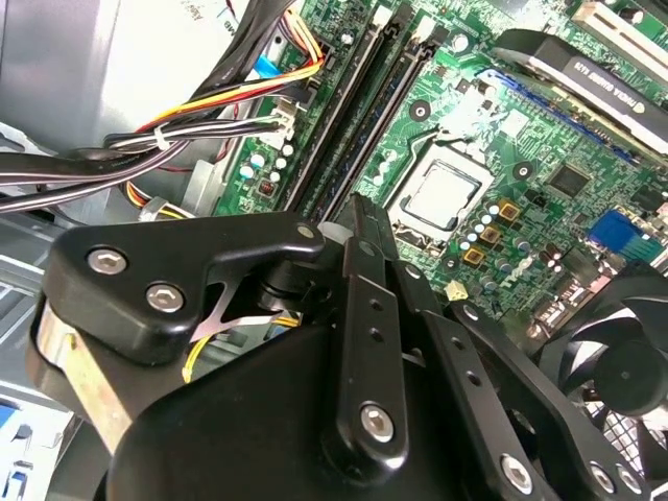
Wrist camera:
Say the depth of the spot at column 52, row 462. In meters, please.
It's about 0.152 m away.
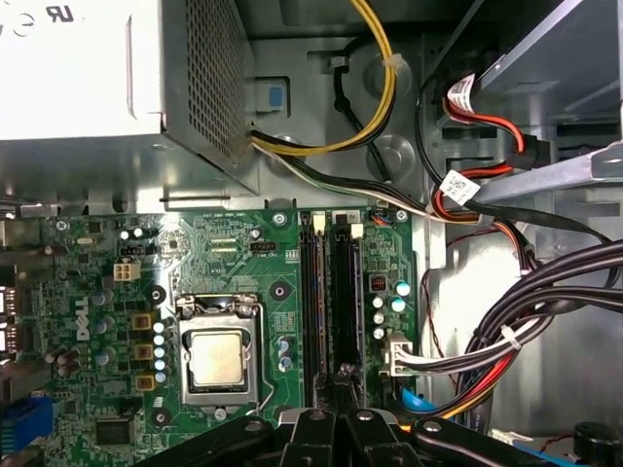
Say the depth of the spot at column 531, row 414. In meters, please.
It's about 0.250 m away.
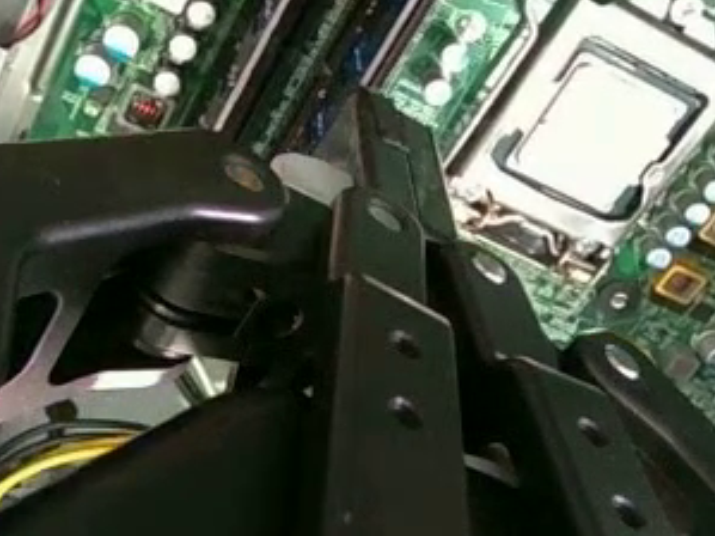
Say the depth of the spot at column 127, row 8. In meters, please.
It's about 0.206 m away.
